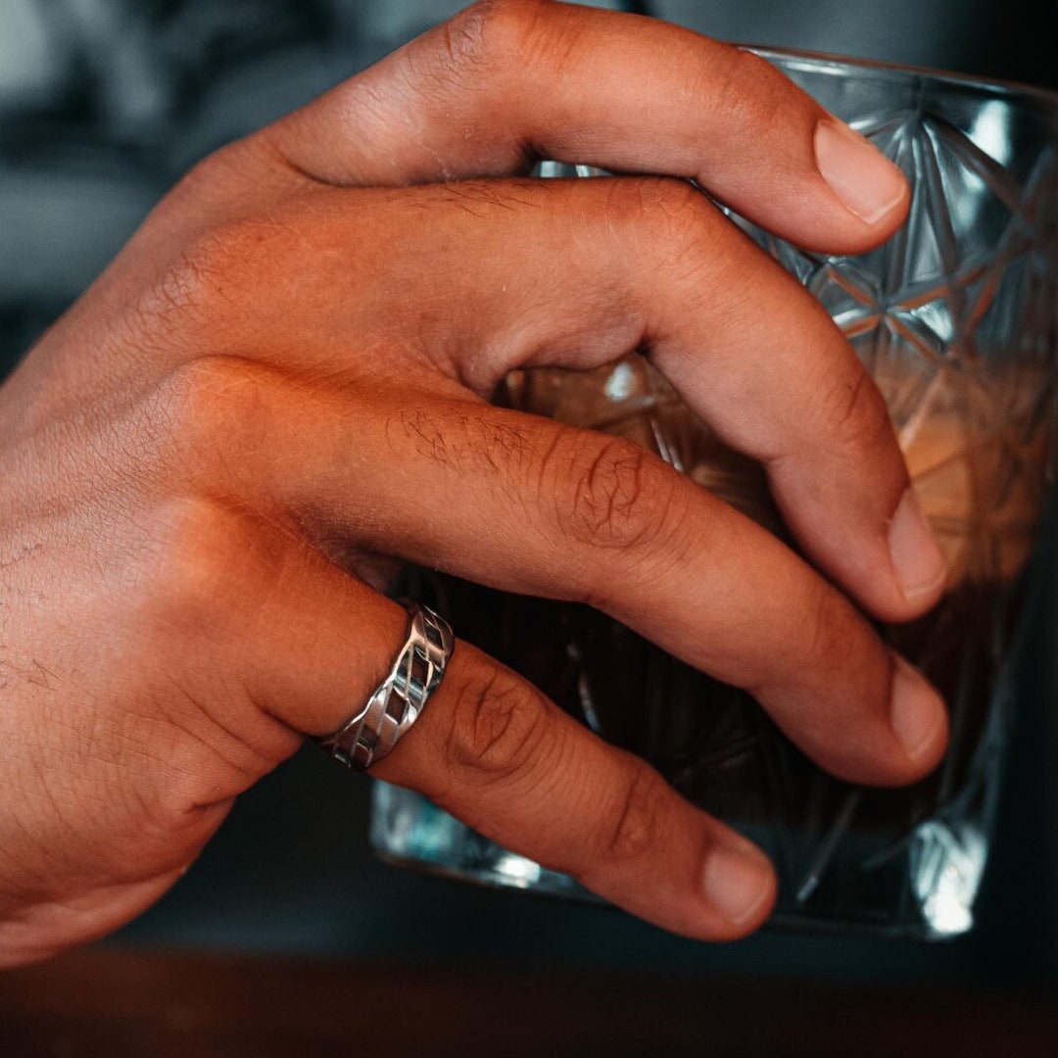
How long is it, the silver ring at <397, 693>? Tell me briefly.
Looks like 1.9 centimeters.
From this vantage point, how far off is the silver ring at <397, 693>? Tell me briefly.
That's 20.4 centimeters.
